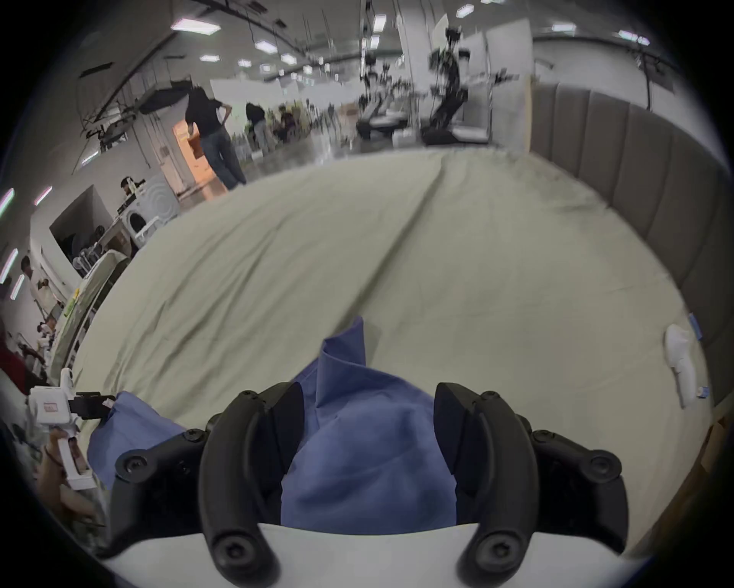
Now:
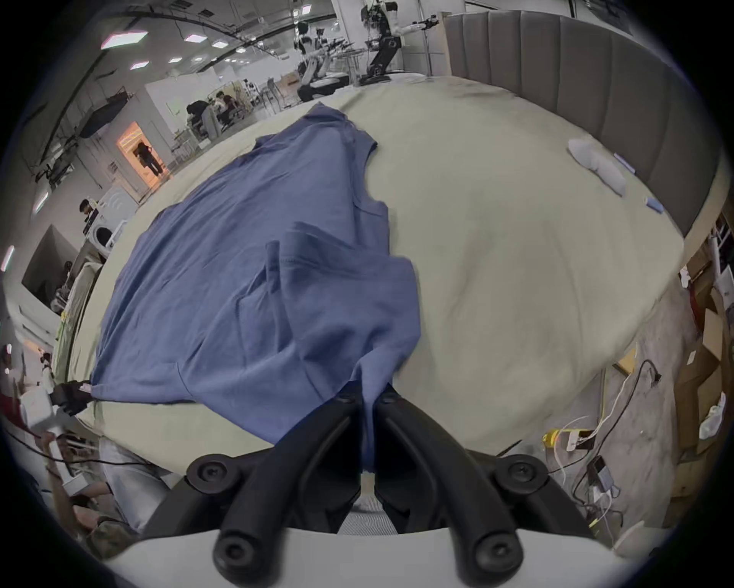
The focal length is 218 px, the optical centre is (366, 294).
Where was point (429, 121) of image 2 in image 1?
[547, 280]
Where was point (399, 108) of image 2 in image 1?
[501, 224]
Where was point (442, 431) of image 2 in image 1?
on the gripper
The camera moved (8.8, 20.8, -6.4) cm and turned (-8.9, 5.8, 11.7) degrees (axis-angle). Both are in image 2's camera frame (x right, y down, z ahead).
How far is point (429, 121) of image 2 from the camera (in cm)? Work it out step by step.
Match in image 1: (547, 280)
Lens distortion: too large to triangulate
Depth by eye ≈ 29.5 cm
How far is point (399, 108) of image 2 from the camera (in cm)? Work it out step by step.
Match in image 1: (501, 224)
Lens distortion: too large to triangulate
Depth by eye ≈ 36.2 cm
